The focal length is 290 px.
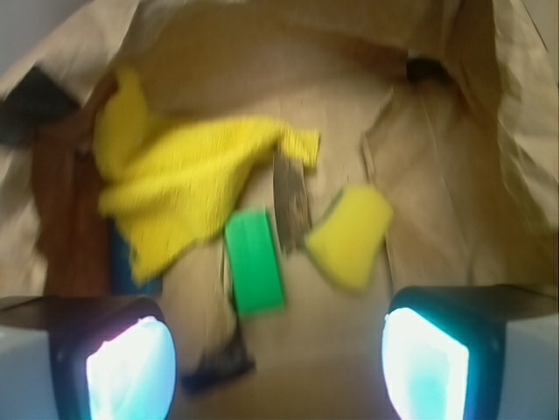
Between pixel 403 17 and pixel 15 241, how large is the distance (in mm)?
196

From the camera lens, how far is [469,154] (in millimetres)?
181

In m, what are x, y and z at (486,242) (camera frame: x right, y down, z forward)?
(0.139, 0.018, 0.173)

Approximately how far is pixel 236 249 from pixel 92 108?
112mm

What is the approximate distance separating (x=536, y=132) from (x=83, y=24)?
188 mm

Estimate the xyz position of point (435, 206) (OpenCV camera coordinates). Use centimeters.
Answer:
(11.3, -0.5, 18.9)

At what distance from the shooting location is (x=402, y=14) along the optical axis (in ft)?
0.43

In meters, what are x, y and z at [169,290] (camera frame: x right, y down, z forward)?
(-0.065, 0.051, 0.193)

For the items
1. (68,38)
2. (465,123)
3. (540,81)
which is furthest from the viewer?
(465,123)

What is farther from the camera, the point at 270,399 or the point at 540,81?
the point at 270,399

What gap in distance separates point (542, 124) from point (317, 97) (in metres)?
0.13

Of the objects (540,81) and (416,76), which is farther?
(416,76)

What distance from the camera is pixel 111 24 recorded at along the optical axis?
0.12m

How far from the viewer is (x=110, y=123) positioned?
0.513ft

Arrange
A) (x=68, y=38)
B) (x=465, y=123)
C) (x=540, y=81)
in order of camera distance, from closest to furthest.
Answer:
1. (x=540, y=81)
2. (x=68, y=38)
3. (x=465, y=123)

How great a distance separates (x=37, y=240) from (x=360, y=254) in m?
0.16

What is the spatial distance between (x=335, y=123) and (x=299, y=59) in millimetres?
49

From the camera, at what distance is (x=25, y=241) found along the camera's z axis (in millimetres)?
105

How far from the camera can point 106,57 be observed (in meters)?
0.12

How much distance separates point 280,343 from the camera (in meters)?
0.19

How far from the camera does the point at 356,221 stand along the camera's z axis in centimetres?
16.8

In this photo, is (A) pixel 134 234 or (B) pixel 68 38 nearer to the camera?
(B) pixel 68 38

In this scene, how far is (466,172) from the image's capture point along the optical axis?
0.18 m
